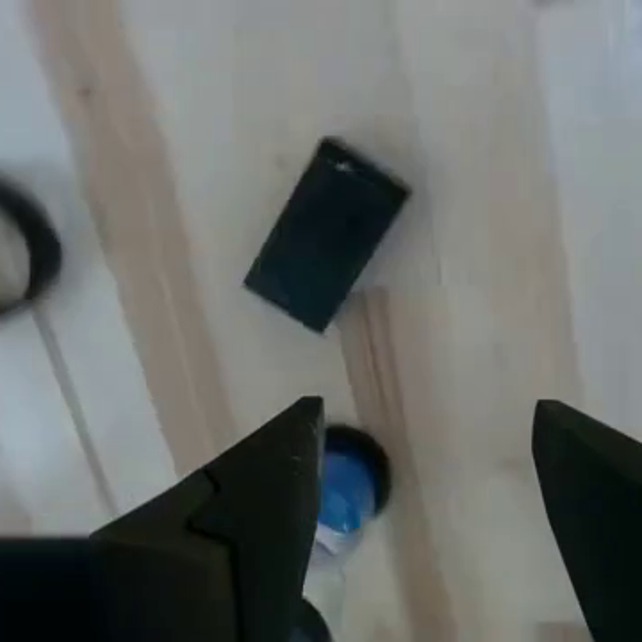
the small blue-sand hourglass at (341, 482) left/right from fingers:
Left: 2.4 centimeters.
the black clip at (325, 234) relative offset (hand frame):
Left: 2.8 centimeters, up: 1.5 centimeters, forward: 10.1 centimeters.
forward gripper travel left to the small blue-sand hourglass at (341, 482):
9.2 centimeters.
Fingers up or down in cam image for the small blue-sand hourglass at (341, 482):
Down.
